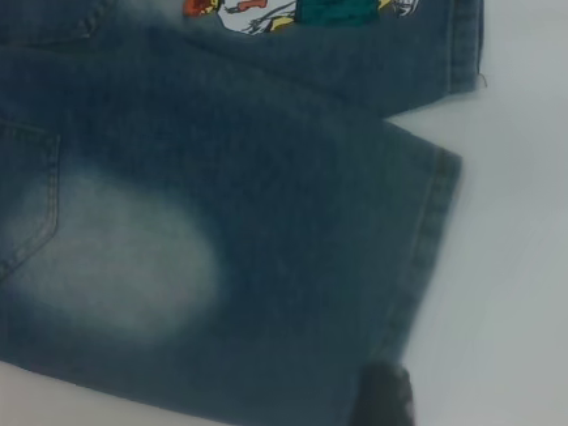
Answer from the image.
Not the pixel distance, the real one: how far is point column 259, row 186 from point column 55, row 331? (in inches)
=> 6.3
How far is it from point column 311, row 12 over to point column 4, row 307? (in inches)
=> 11.2
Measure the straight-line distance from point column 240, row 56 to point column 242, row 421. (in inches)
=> 9.5
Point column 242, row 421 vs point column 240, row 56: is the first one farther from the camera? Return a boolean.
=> False
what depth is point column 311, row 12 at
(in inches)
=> 21.5
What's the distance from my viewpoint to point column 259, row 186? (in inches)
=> 20.0
